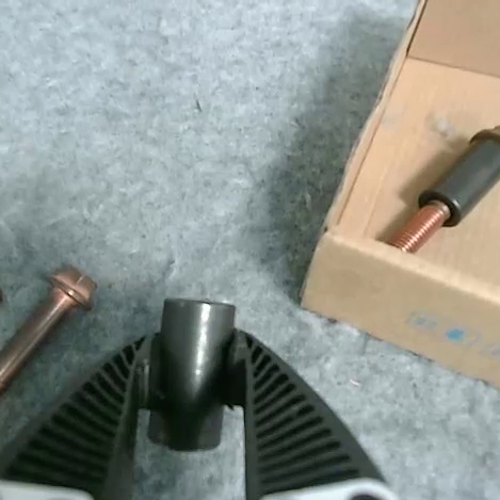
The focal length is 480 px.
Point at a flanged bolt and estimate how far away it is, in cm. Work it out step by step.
Position in the image: (493, 155)
Edges: (442, 177), (473, 207)
Size in pixels = sqrt((473 - 442)^2 + (207 - 177)^2) = 43 px
Physical size: about 1.5 cm
Distance from the camera = focal length * physical size / size in pixels = 480 * 1.5 / 43 = 16.7 cm
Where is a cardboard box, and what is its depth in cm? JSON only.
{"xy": [462, 303], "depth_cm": 12.7}
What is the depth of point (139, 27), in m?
0.254
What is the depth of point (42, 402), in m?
0.162
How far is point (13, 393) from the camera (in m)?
0.164
